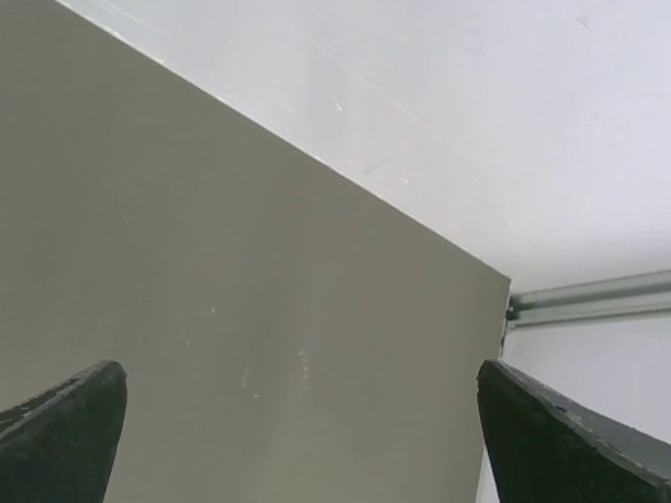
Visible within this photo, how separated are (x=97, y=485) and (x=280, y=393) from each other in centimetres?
30.4

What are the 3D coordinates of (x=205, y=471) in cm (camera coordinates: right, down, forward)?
(-8.6, 14.6, 38.1)

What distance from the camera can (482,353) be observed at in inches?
21.92

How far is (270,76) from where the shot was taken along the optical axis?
40.4 centimetres

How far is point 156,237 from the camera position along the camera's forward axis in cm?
39.1

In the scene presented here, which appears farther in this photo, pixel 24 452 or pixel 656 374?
pixel 656 374

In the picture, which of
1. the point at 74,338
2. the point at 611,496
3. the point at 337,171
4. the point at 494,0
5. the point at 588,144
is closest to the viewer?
the point at 611,496

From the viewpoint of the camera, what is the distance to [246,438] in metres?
0.402

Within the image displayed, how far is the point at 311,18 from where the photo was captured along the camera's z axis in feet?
1.146

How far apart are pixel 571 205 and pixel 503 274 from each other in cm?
14.7

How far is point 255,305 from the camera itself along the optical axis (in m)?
0.424

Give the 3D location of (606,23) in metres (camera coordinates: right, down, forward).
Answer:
(0.135, -0.113, 0.307)

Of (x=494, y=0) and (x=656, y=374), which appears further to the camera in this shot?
(x=656, y=374)

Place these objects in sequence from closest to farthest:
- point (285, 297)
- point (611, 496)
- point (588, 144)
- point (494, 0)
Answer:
point (611, 496), point (494, 0), point (588, 144), point (285, 297)

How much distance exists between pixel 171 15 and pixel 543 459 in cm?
35.0

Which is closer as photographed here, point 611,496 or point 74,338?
point 611,496

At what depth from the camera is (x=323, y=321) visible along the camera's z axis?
45.7 centimetres

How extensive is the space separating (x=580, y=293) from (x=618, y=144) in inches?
8.79

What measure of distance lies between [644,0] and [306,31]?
17.7 centimetres

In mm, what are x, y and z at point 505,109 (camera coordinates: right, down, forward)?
(106, -88, 380)

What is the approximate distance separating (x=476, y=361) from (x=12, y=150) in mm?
414

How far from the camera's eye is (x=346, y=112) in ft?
1.382

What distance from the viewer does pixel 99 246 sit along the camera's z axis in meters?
0.368
